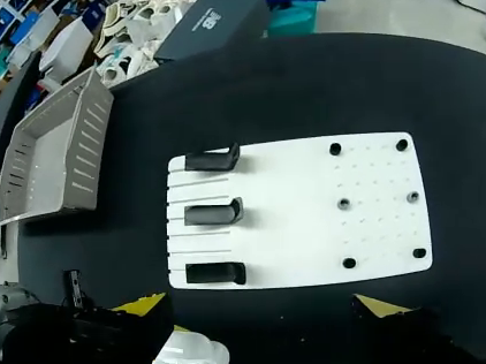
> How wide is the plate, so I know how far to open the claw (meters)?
0.160
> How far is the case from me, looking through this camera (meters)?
0.115
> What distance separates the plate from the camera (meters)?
0.257
